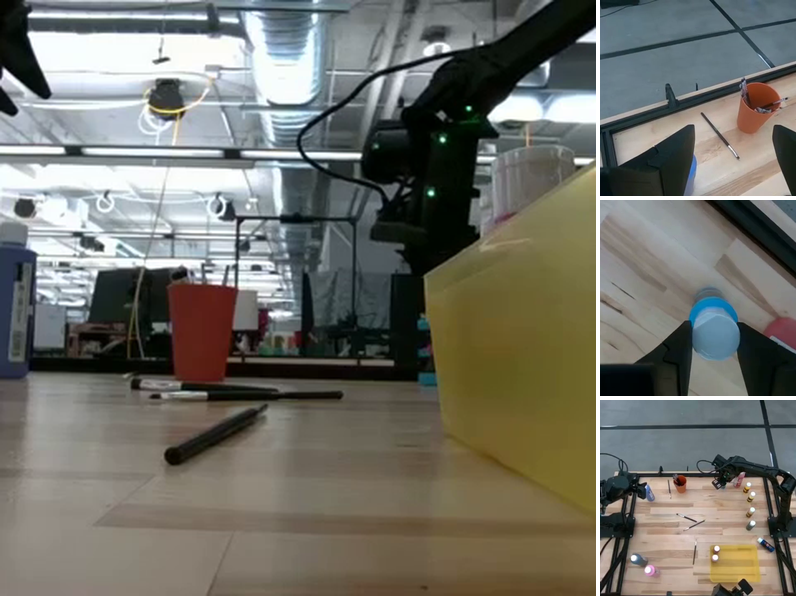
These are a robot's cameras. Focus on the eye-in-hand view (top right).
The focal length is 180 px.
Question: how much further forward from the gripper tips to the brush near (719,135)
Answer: Roughly 25.8 cm

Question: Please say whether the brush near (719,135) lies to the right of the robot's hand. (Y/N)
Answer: N

